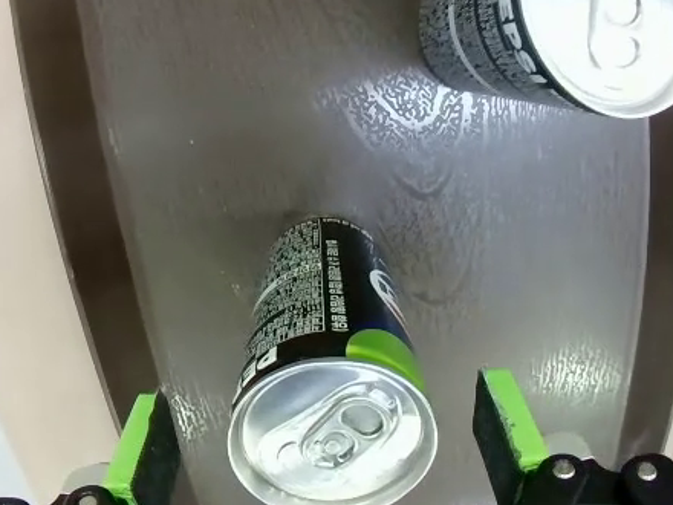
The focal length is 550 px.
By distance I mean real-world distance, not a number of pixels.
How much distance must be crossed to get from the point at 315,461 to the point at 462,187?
0.484 ft

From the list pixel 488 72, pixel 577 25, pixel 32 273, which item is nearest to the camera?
pixel 577 25

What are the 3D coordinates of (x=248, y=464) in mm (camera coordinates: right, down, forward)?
(-23, 58, 142)

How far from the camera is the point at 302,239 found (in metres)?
0.220

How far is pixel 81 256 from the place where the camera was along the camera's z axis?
0.226 metres

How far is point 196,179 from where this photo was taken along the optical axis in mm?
224

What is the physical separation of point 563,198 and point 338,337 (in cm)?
16.9

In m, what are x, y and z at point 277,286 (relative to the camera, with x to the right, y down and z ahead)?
(-0.019, 0.012, 0.184)

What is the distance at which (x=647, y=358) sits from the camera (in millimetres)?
300

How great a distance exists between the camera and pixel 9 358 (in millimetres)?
245

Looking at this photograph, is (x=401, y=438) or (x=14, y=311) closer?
(x=401, y=438)

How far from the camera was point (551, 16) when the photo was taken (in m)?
0.114

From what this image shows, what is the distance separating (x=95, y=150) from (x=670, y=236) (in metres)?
0.297

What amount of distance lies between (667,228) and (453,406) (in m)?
0.154

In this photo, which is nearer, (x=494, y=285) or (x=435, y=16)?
(x=435, y=16)

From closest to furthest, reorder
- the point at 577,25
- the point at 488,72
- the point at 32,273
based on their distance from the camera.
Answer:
the point at 577,25
the point at 488,72
the point at 32,273

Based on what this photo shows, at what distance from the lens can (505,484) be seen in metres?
0.107

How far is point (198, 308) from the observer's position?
0.799 ft

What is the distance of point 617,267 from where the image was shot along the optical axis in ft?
0.916

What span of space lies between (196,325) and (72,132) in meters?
0.102

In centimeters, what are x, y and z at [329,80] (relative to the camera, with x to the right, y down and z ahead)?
(-0.2, -7.1, 22.2)

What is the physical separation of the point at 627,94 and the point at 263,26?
14.5 cm

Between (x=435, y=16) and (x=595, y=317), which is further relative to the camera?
(x=595, y=317)
